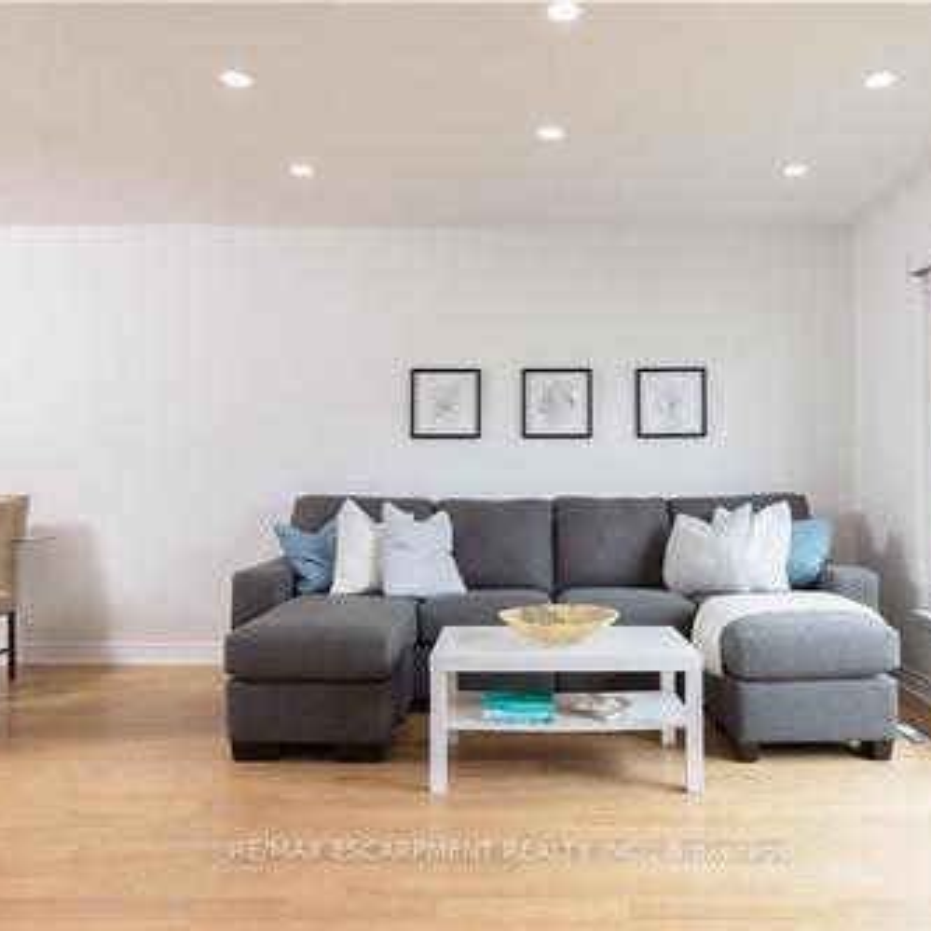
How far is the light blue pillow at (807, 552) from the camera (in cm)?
381.8
